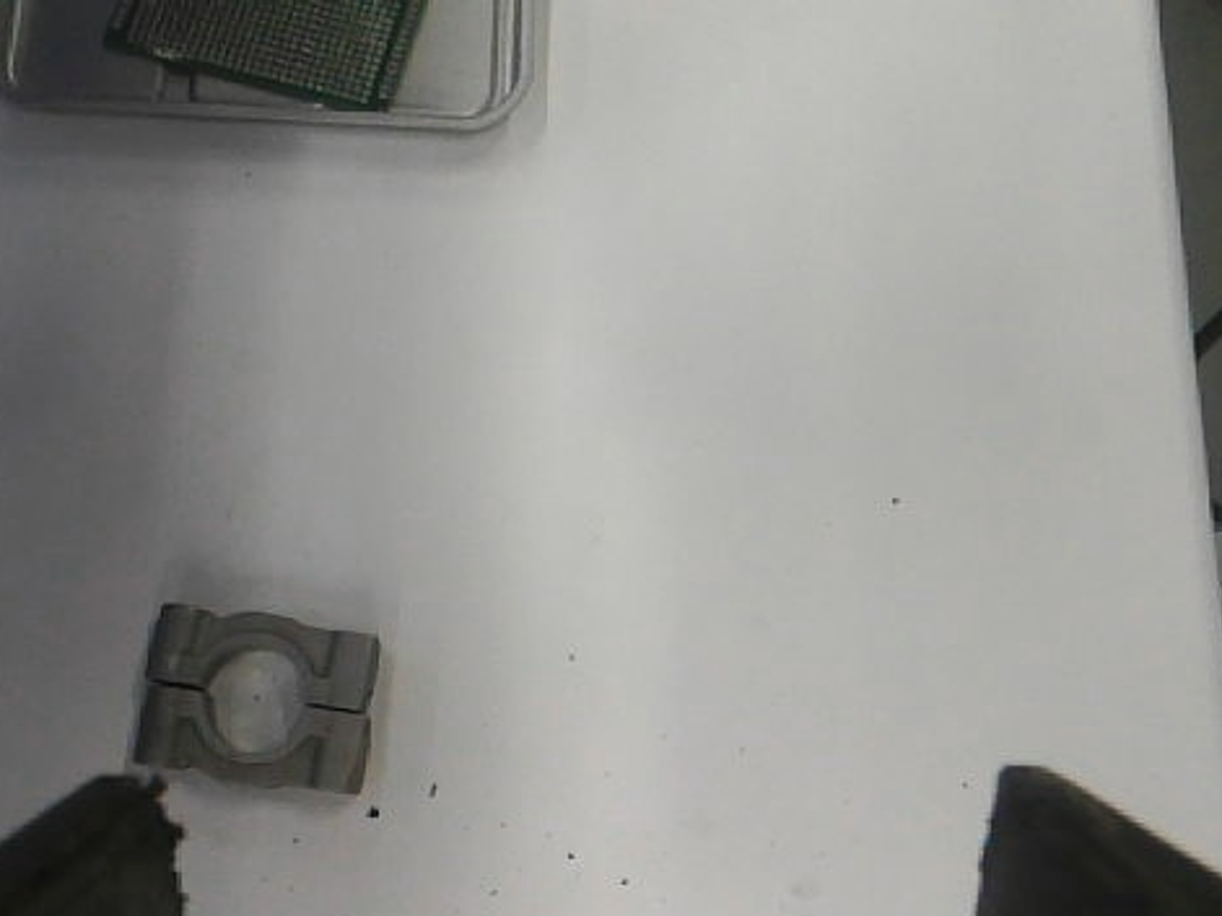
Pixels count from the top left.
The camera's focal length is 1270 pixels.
Tell me if the grey clamp block near (195, 642) would slide into a 3 cm opening without touching the sides.
=> no
Distance of the grey clamp block near (195, 642) from the lens?
=> 30.0 cm
